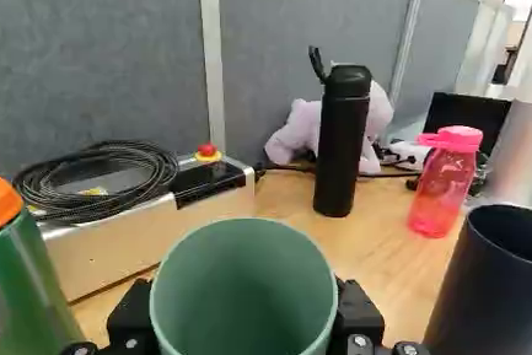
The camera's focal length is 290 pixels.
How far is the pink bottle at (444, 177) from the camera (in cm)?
45.2
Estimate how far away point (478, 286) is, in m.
0.205
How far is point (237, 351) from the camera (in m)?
0.197
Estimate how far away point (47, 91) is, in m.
0.414
